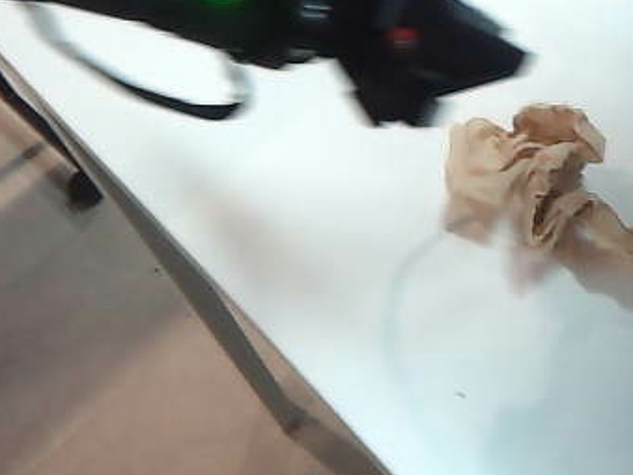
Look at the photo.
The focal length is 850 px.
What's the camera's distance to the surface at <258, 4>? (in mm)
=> 270 millimetres
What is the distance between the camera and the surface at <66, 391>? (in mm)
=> 1367 millimetres
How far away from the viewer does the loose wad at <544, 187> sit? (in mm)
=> 394 millimetres
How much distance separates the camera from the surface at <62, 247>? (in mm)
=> 1531 millimetres
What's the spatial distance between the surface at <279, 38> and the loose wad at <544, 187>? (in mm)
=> 171 millimetres
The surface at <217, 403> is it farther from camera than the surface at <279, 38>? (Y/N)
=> Y
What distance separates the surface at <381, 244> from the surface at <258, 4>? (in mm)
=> 186 millimetres
